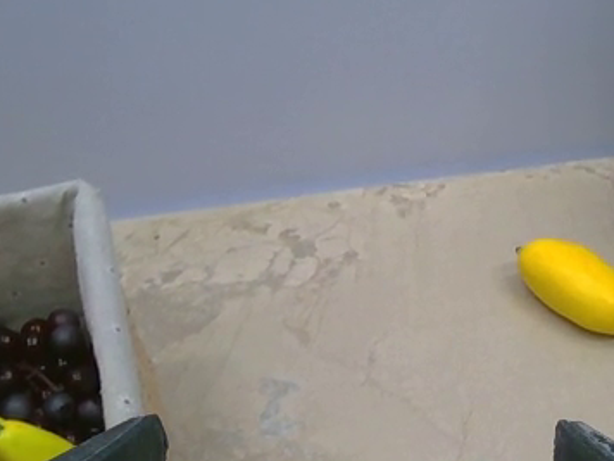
the fruit box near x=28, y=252 camera distance: 0.428 meters.
lateral correction for the fruit box: 0.224 meters left.
